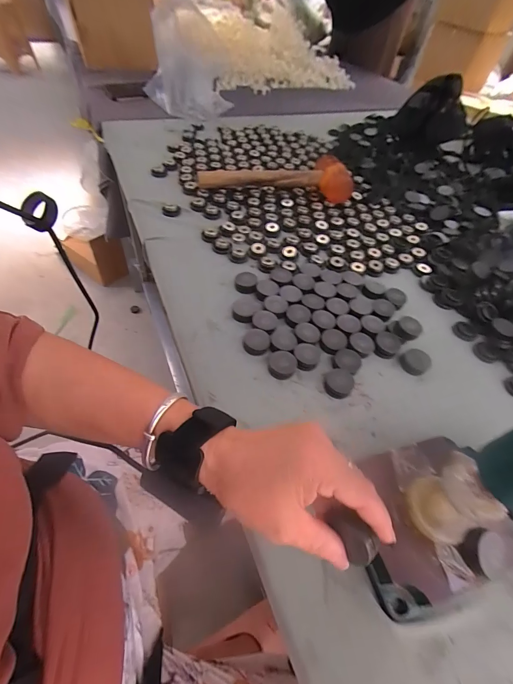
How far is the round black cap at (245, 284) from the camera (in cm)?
45.6
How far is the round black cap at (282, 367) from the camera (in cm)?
38.1
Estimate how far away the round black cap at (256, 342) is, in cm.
39.7
